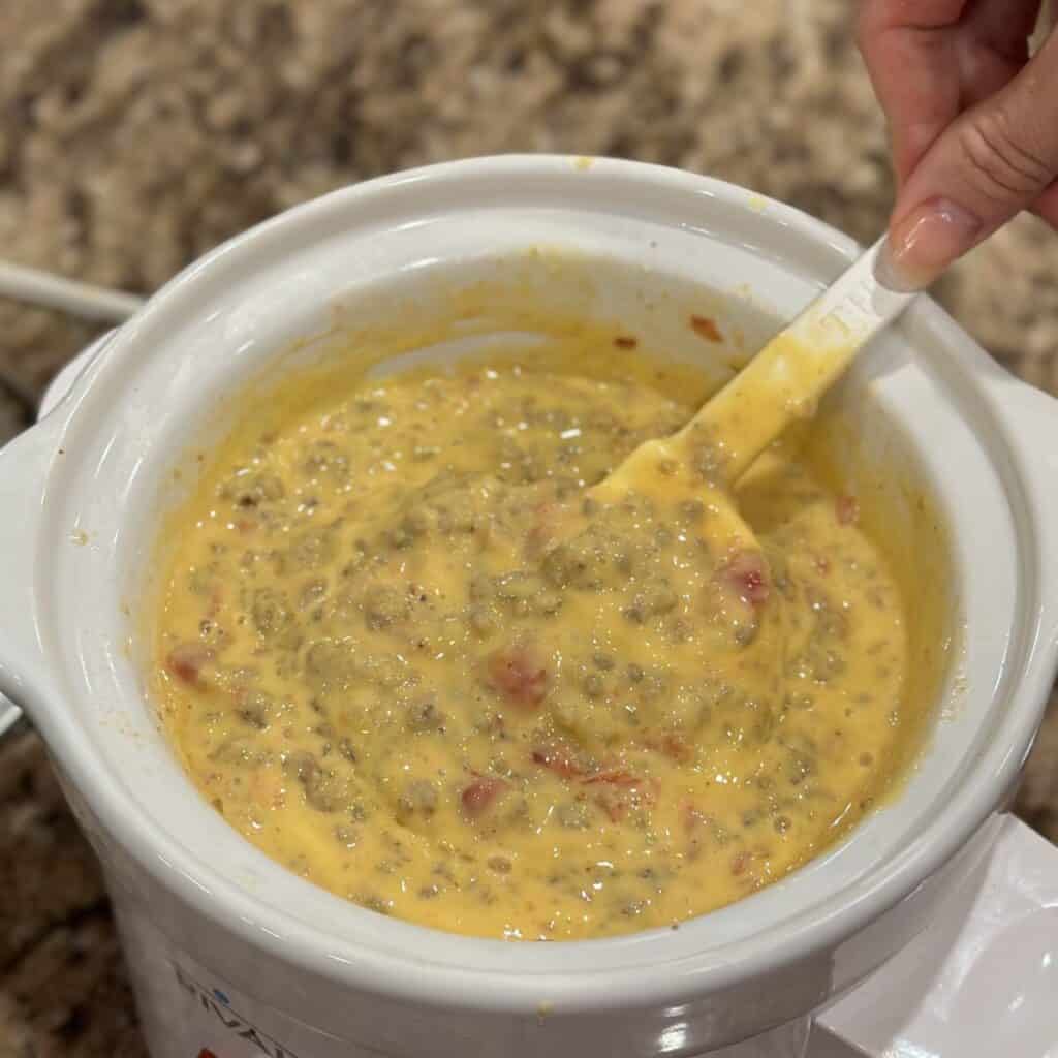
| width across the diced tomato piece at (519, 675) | 0.4 inches |
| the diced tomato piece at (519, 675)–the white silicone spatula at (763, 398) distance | 2.9 inches |
